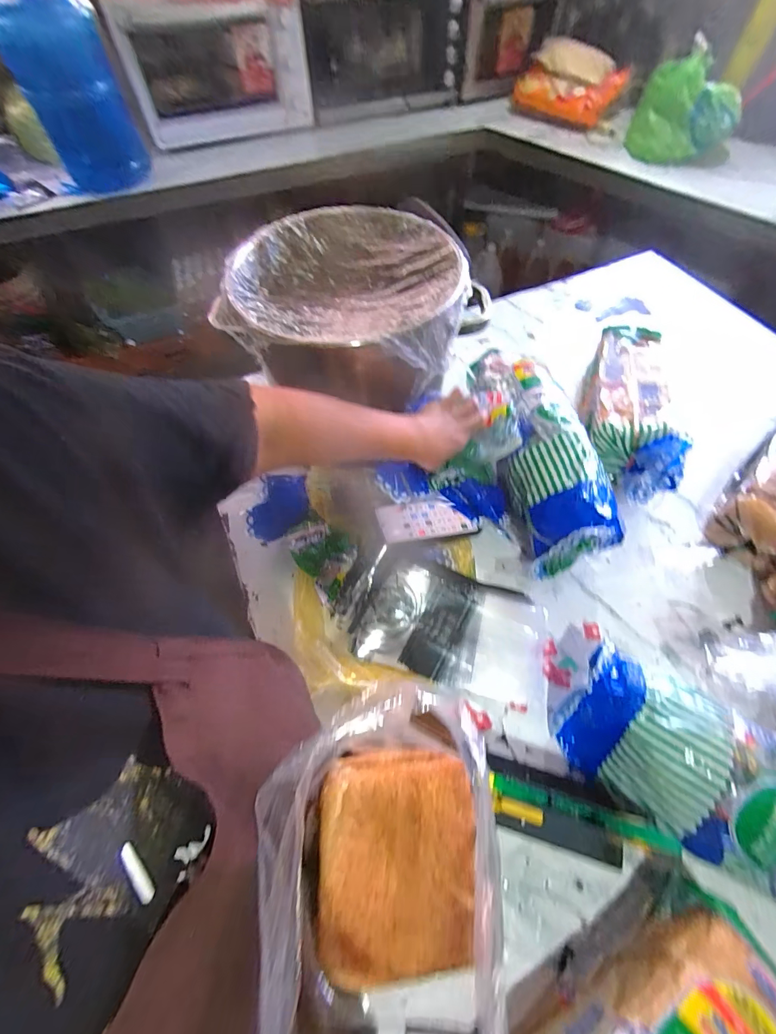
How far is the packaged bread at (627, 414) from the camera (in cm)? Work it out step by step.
Edges: (605, 327), (654, 496)
Real span ≈ 29.8 cm
Span in pixels = √((654 − 605)² + (496 − 327)²) = 176 px
Focal length ≈ 410 px
Depth = focal length × real span ÷ span in pixels = 410 × 29.8 ÷ 176 = 69.4 cm
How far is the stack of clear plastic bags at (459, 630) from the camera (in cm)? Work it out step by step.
Edges: (355, 609), (540, 670)
Real span ≈ 26.8 cm
Span in pixels = √((540 − 355)² + (670 − 609)²) = 195 px
Depth = focal length × real span ÷ span in pixels = 410 × 26.8 ÷ 195 = 56.3 cm
